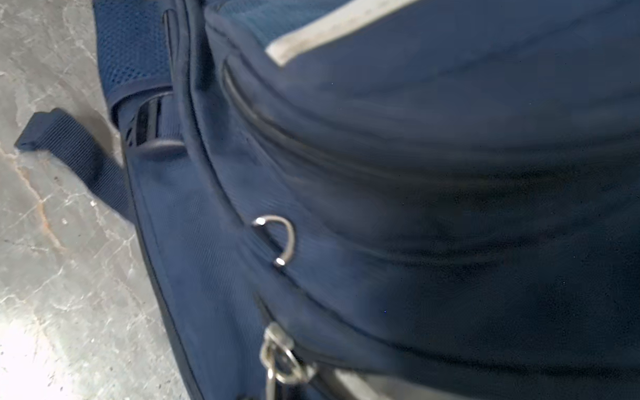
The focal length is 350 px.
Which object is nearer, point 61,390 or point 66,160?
point 61,390

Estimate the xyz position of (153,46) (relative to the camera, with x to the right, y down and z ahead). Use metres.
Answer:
(-0.093, -0.079, 0.185)

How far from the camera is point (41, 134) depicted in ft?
0.639

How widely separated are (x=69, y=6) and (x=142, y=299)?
0.211 meters

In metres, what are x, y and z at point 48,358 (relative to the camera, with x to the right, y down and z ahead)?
(-0.152, 0.083, 0.173)

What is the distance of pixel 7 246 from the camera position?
18.3cm

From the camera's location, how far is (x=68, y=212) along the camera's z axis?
0.198m

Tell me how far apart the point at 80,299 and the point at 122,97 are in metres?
0.112

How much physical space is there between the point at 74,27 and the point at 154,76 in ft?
0.392

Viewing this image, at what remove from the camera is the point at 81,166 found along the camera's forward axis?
200 mm

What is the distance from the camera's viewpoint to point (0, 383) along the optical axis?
16.4cm

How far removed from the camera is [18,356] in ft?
0.556

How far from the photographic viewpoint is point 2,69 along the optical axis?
21.3cm

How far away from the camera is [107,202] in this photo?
8.03 inches

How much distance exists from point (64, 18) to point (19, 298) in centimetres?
18.8

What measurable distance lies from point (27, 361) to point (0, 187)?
101mm

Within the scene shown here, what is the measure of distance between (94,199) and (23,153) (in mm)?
55

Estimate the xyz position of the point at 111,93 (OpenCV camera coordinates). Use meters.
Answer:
(-0.116, -0.055, 0.181)

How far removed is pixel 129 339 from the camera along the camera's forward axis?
0.614ft

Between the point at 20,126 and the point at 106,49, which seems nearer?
the point at 106,49
